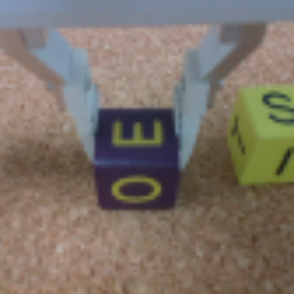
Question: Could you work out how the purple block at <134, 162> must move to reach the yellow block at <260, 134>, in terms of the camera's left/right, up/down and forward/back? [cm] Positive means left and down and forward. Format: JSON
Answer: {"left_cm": -5.4, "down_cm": -1.2, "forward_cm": 0.4}

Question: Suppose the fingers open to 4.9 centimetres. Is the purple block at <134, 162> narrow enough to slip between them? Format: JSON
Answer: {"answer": true}

